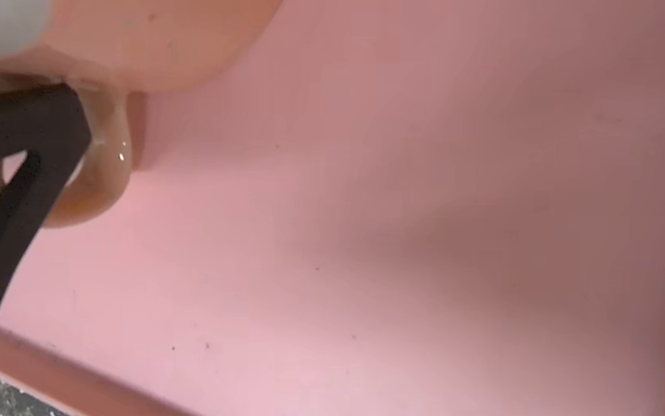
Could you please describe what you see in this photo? A smooth pink surface with a raised edge, like a tray, fills most of the view. At the upper left there is a glossy peach-tan rounded object with a loop-like part, and a dark gripper piece reaches in beside it. A few tiny dark specks are scattered on the pink surface, and a bit of speckled grey shows in the bottom left corner.
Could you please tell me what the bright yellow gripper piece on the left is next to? The gripper piece on the left is actually black or dark grey, and it is next to a glossy peach-tan object with a loop-like part.
If you measured straight from the pink tray at (534, 145) to the spot at (99, 102) with a ruler, what would you get? around 10.0 cm
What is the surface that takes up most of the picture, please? It is a smooth pink surface with a raised edge, like a tray.
